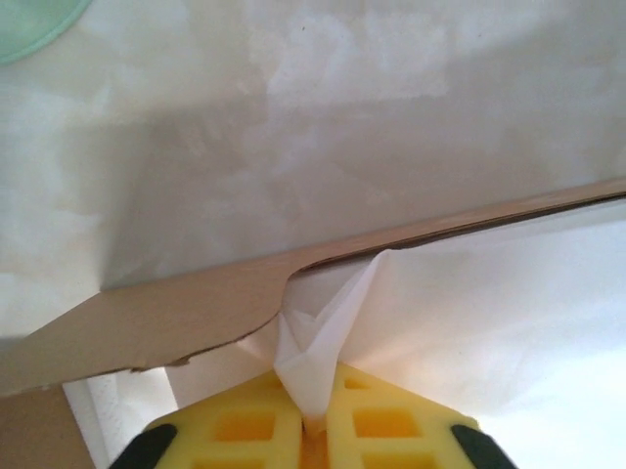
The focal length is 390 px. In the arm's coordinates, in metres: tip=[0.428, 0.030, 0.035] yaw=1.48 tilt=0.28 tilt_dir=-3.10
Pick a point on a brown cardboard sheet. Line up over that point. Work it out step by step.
Brown cardboard sheet: at (147, 313)
Where the gripper would land: (318, 341)
Offset right in the picture ≈ -0.036 m
Offset up in the picture ≈ 0.021 m
Picture right, in the arm's axes = (cos(yaw), sin(yaw)) = (cos(1.48), sin(1.48)) = (0.091, 0.996)
Picture up, in the arm's axes = (-sin(yaw), cos(yaw)) = (-0.996, 0.091)
Move = offset right × picture right + offset up × picture up = -0.036 × (0.091, 0.996) + 0.021 × (-0.996, 0.091) = (-0.024, -0.034) m
Target = tip + move = (0.428, 0.030) + (-0.024, -0.034) = (0.404, -0.004) m
Distance to move = √((-0.024)² + (-0.034)²) = 0.042 m
Lined up already (within 0.02 m)? 0.042 ≥ 0.02, so no
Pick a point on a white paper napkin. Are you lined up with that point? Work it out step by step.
White paper napkin: at (469, 322)
Where the gripper would land: (318, 341)
Offset right in the picture ≈ 0.045 m
Offset up in the picture ≈ 0.007 m
Picture right, in the arm's axes = (cos(yaw), sin(yaw)) = (cos(1.48), sin(1.48)) = (0.091, 0.996)
Picture up, in the arm's axes = (-sin(yaw), cos(yaw)) = (-0.996, 0.091)
Move = offset right × picture right + offset up × picture up = 0.045 × (0.091, 0.996) + 0.007 × (-0.996, 0.091) = (-0.003, 0.045) m
Target = tip + move = (0.428, 0.030) + (-0.003, 0.045) = (0.425, 0.075) m
Distance to move = √((-0.003)² + 0.045²) = 0.045 m
Lined up (within 0.02 m)? 0.045 ≥ 0.02, so no
